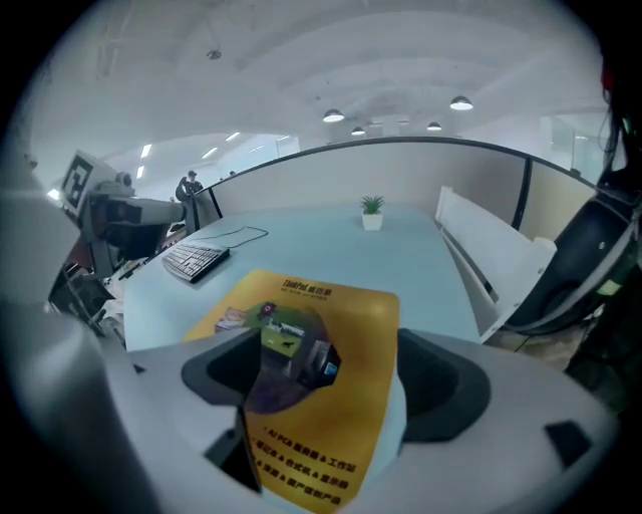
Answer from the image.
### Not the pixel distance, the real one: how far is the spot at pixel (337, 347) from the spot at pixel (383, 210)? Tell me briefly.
Best guess: 493 millimeters.

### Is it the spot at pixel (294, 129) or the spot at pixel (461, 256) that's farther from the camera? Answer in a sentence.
The spot at pixel (294, 129) is the farther one.

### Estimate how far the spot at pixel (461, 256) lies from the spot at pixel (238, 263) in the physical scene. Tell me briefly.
Somewhere around 552 millimeters.

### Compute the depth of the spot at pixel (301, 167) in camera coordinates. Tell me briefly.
642 millimeters from the camera.

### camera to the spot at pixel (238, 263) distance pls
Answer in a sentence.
It's 346 millimeters away.

